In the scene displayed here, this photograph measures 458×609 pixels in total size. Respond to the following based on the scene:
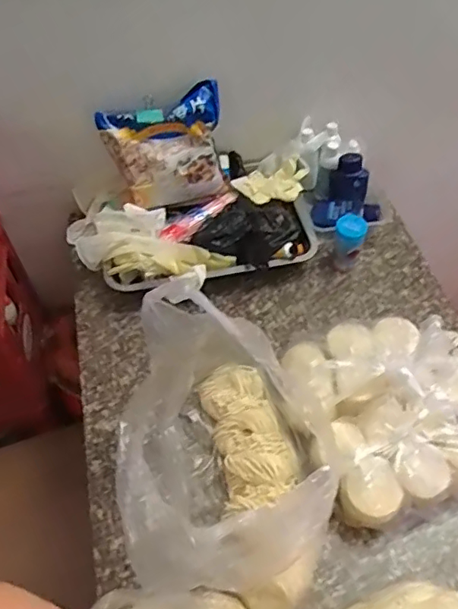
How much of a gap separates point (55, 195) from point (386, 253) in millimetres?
605

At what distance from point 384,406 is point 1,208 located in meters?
0.766

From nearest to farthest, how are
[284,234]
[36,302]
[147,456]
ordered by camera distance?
[147,456] → [284,234] → [36,302]

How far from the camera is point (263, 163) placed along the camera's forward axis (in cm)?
102.6

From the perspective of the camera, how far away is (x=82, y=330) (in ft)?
2.923

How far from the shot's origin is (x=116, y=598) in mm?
589

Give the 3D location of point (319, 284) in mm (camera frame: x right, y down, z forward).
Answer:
(151, -33, 926)

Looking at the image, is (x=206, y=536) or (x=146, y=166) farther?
(x=146, y=166)

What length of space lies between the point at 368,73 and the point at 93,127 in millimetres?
649

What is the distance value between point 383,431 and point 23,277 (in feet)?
2.690

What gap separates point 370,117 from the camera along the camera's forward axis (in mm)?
1298

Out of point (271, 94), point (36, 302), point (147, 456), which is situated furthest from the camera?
point (36, 302)

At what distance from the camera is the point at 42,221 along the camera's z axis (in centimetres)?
108.2

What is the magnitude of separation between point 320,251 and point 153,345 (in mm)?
410

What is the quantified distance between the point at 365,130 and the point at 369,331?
0.723 metres

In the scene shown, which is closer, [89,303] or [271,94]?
[89,303]

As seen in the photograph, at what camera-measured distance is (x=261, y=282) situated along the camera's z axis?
920 millimetres

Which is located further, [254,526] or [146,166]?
[146,166]

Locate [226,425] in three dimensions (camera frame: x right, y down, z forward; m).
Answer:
(-0.003, 0.160, 0.743)

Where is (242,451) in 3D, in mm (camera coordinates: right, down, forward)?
(18, 190, 721)

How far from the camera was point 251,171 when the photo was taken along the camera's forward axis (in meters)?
1.024

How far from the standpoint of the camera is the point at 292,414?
0.697m

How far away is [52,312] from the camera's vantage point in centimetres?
127.8
